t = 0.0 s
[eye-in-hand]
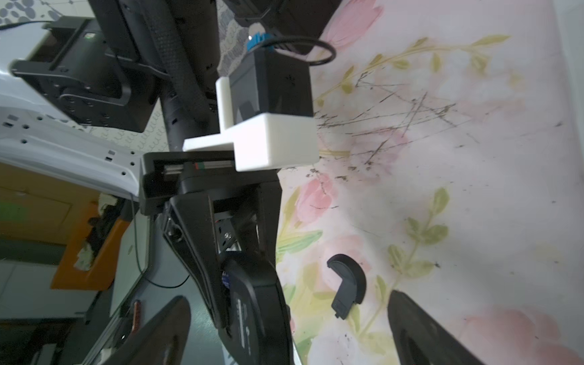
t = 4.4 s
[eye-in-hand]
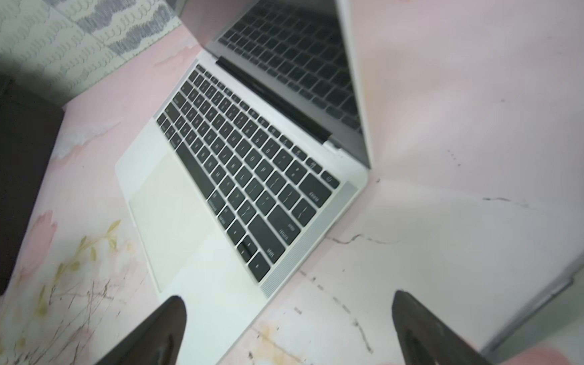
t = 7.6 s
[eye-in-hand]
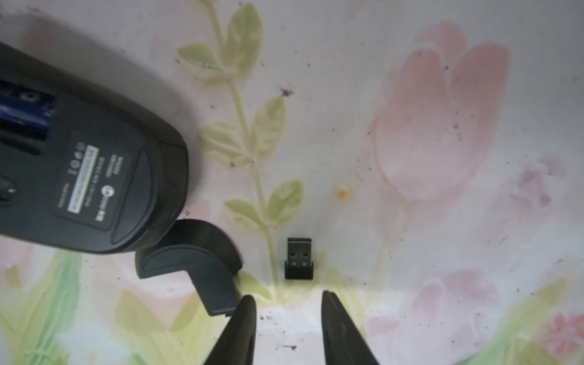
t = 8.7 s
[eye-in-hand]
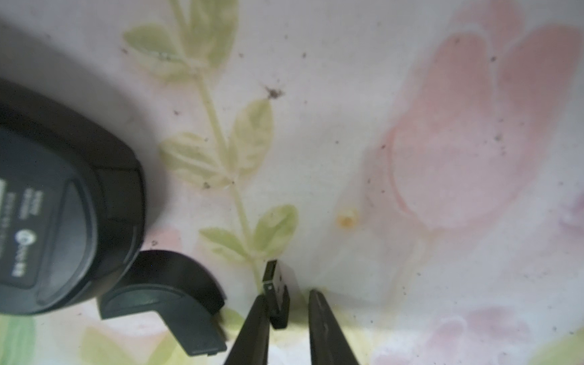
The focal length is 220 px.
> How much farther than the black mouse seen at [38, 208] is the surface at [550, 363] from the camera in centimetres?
5.2 cm.
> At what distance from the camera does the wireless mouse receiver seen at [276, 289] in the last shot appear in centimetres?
8.7 cm.
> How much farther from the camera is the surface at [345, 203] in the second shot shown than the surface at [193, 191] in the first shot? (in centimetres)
3.5 cm.
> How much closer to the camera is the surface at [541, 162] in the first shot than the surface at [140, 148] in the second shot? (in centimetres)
14.4 cm.
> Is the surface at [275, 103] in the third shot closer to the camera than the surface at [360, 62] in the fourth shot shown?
No.
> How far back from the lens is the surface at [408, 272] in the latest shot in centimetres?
9.2 cm.
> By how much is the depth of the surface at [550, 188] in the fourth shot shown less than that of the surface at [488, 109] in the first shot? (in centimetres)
13.3 cm.
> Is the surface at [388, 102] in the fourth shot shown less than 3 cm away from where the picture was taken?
No.
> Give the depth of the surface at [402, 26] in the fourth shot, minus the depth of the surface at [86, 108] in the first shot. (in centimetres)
-11.8 cm.
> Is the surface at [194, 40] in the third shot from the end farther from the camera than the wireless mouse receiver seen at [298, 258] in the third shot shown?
Yes.
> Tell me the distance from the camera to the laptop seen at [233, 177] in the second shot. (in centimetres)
22.8 cm.
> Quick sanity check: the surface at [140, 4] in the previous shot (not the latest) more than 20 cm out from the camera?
No.
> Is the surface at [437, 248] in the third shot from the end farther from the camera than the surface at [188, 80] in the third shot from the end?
No.
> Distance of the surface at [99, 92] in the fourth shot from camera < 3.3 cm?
No.
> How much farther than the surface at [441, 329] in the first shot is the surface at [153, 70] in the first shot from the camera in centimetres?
8.8 cm.
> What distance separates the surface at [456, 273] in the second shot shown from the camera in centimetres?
13.9 cm.
